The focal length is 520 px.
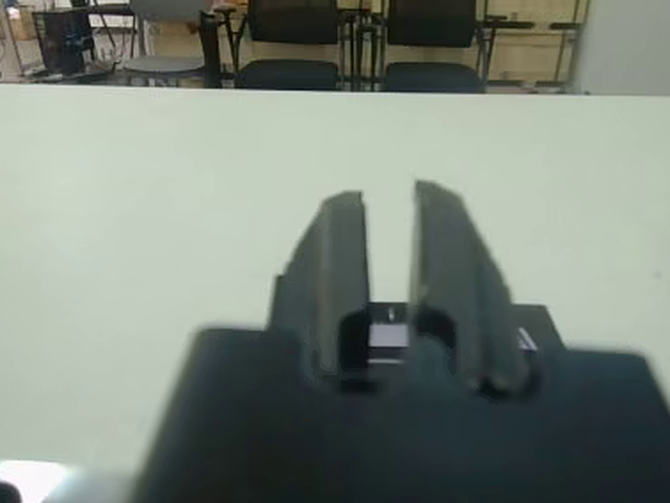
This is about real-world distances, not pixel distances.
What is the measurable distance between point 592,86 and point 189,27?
1886 mm

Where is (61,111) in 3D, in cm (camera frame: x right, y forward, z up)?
(-27.9, 56.4, 14.4)

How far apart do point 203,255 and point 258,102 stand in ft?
1.133

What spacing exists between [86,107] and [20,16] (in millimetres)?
3665

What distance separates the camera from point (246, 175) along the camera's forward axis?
40.5cm

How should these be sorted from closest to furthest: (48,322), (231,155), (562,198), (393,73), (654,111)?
1. (48,322)
2. (562,198)
3. (231,155)
4. (654,111)
5. (393,73)

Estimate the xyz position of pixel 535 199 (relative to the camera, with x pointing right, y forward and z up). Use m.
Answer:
(0.141, 0.356, 0.036)

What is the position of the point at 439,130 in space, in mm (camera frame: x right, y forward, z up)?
(103, 505, 119)

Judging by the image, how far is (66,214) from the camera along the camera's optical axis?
348 mm

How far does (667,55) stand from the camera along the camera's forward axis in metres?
2.307

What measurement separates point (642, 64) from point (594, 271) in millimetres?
2617

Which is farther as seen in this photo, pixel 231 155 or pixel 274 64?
pixel 274 64

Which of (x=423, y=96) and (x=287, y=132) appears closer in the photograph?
(x=287, y=132)

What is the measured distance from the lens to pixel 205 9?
2.222 meters

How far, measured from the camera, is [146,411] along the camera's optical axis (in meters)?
0.199

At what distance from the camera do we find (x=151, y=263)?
0.292 m

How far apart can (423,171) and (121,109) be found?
0.347 metres

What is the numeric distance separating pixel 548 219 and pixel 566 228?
0.015m

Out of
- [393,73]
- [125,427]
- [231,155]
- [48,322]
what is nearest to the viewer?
[125,427]

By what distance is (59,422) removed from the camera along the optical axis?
0.196 m

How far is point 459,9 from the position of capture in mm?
2205

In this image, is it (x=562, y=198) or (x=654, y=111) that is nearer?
(x=562, y=198)

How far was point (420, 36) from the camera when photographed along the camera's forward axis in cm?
226.4
